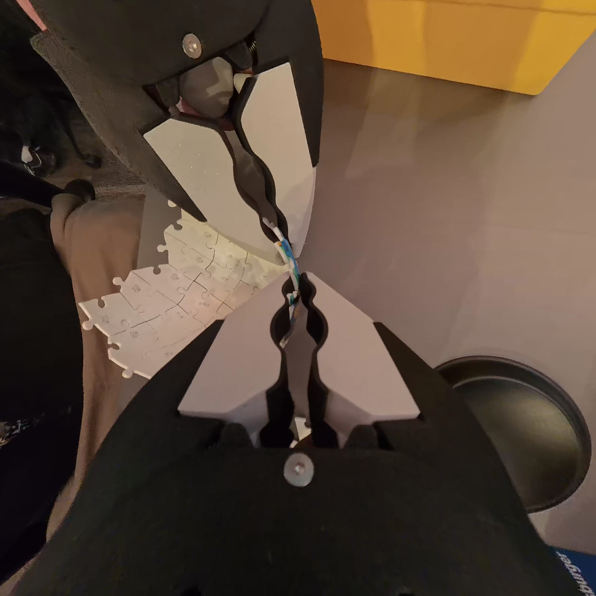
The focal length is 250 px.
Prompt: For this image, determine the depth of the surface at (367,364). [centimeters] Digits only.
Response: 7.8

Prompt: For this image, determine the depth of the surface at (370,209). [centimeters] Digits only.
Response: 18.2

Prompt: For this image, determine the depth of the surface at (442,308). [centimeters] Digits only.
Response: 16.4

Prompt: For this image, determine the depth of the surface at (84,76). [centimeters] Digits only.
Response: 8.3

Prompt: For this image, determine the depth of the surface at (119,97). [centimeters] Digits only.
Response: 8.8

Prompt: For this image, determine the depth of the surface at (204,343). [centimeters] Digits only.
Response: 8.4

